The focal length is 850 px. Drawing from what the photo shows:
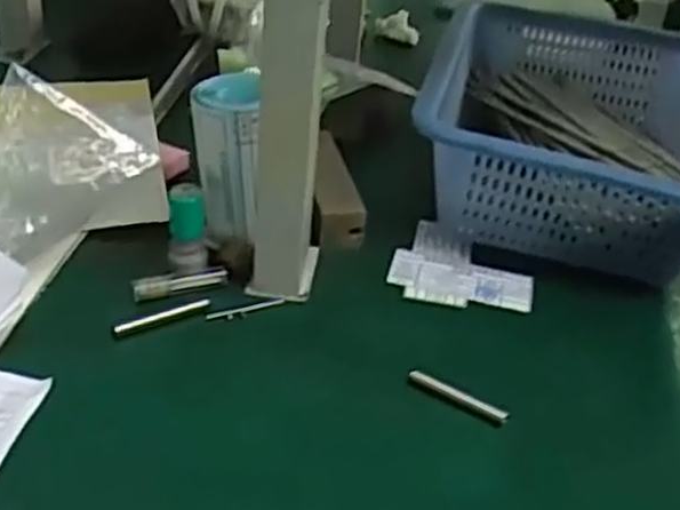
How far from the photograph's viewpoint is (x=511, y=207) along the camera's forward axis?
0.559 metres

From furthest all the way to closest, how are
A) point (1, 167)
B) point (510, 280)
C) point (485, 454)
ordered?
1. point (510, 280)
2. point (1, 167)
3. point (485, 454)

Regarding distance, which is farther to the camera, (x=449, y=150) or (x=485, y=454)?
(x=449, y=150)

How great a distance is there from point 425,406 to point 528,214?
0.160 metres

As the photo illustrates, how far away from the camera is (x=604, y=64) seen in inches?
32.53

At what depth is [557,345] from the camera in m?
0.522

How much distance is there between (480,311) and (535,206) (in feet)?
0.255

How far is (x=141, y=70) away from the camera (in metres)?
0.835

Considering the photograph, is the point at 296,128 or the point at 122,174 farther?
the point at 122,174

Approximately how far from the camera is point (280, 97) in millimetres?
460

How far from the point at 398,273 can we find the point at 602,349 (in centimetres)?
14.0

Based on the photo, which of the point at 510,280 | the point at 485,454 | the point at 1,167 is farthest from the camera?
the point at 510,280

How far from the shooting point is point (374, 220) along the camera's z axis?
616 millimetres

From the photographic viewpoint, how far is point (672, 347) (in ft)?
1.737

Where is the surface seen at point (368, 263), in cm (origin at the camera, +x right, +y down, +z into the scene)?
(1.9, 0.6, 57.4)

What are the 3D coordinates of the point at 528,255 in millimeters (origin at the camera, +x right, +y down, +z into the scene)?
(130, 0, 583)

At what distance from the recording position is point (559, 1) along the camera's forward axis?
1153 mm

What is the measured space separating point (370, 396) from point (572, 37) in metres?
0.532

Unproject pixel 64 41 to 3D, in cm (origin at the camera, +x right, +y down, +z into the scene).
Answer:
(-26.9, -20.8, 84.2)

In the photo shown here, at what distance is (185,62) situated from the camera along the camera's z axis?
0.833 meters

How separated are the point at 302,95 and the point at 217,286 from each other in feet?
0.470

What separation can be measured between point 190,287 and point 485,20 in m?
0.408

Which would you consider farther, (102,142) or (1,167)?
(102,142)
